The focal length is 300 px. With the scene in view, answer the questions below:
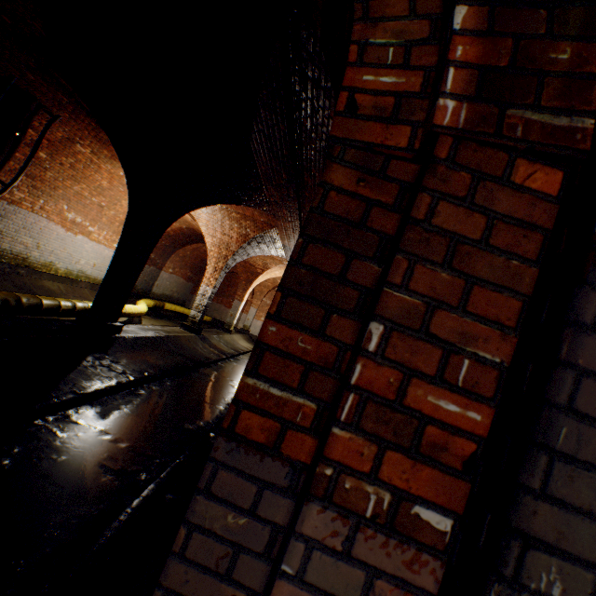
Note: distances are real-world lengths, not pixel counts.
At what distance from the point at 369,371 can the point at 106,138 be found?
9407mm

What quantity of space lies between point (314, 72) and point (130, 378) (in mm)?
5480

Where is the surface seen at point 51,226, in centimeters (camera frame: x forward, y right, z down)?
(966, -798, -231)

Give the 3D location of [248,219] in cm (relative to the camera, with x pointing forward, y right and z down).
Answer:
(981, -164, -259)

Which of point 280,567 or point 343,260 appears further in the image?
point 343,260

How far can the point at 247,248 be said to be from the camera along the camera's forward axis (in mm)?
11312

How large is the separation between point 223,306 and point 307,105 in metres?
19.0

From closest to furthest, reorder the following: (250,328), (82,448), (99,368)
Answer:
(82,448) < (99,368) < (250,328)

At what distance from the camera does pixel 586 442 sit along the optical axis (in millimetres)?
630

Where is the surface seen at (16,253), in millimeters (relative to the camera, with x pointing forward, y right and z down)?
(8938, -8449, -1327)

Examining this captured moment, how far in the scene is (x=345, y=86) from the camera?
3.30 ft

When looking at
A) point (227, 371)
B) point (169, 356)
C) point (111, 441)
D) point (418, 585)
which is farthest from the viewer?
point (227, 371)

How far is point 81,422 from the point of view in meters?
3.70

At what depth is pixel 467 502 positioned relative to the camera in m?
0.78

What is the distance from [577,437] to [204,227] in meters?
11.4

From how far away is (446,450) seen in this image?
729mm

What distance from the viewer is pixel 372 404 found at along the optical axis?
2.46ft

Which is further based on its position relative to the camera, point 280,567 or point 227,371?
point 227,371

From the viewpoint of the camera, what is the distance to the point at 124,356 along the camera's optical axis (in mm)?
6109

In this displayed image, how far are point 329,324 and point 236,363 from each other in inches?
427

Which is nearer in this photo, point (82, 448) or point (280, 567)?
point (280, 567)

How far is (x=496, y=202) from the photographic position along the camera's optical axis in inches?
31.4

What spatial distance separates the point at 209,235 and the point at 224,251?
0.82 meters
